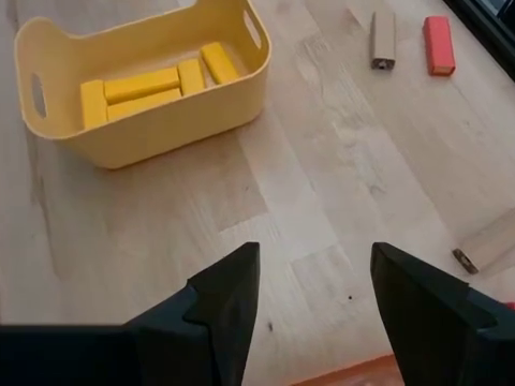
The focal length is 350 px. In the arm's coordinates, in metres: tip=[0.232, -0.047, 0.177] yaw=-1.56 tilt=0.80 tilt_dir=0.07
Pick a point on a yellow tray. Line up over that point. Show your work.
Yellow tray: at (61, 59)
Going straight down, the gripper lands at: (313, 316)
Error right in the picture: about -0.234 m
Error up in the picture: about 0.227 m
Picture right, in the arm's axes = (cos(yaw), sin(yaw)) = (cos(-1.56), sin(-1.56)) = (0.011, -1.000)
Picture up, in the arm's axes = (-sin(yaw), cos(yaw)) = (1.000, 0.011)
Move = error right * picture right + error up * picture up = -0.234 * (0.011, -1.000) + 0.227 * (1.000, 0.011) = (0.224, 0.236) m
Goal = tip + move = (0.232, -0.047) + (0.224, 0.236) = (0.456, 0.189) m
Distance to move = sqrt(0.224^2 + 0.236^2) = 0.325 m
Lined up before the move (within 0.02 m)? 0.325 >= 0.02, so no
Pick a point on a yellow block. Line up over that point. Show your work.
Yellow block: at (128, 89)
Going straight down, the gripper lands at: (313, 316)
Error right in the picture: about -0.179 m
Error up in the picture: about 0.213 m
Picture right, in the arm's axes = (cos(yaw), sin(yaw)) = (cos(-1.56), sin(-1.56)) = (0.011, -1.000)
Picture up, in the arm's axes = (-sin(yaw), cos(yaw)) = (1.000, 0.011)
Move = error right * picture right + error up * picture up = -0.179 * (0.011, -1.000) + 0.213 * (1.000, 0.011) = (0.211, 0.181) m
Goal = tip + move = (0.232, -0.047) + (0.211, 0.181) = (0.443, 0.134) m
Distance to move = sqrt(0.211^2 + 0.181^2) = 0.278 m
Lined up before the move (within 0.02 m)? 0.278 >= 0.02, so no
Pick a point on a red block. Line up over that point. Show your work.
Red block: at (436, 28)
Going straight down, the gripper lands at: (313, 316)
Error right in the picture: about 0.144 m
Error up in the picture: about 0.298 m
Picture right, in the arm's axes = (cos(yaw), sin(yaw)) = (cos(-1.56), sin(-1.56)) = (0.011, -1.000)
Picture up, in the arm's axes = (-sin(yaw), cos(yaw)) = (1.000, 0.011)
Move = error right * picture right + error up * picture up = 0.144 * (0.011, -1.000) + 0.298 * (1.000, 0.011) = (0.300, -0.141) m
Goal = tip + move = (0.232, -0.047) + (0.300, -0.141) = (0.532, -0.188) m
Distance to move = sqrt(0.300^2 + (-0.141)^2) = 0.331 m
Lined up before the move (within 0.02 m)? 0.331 >= 0.02, so no
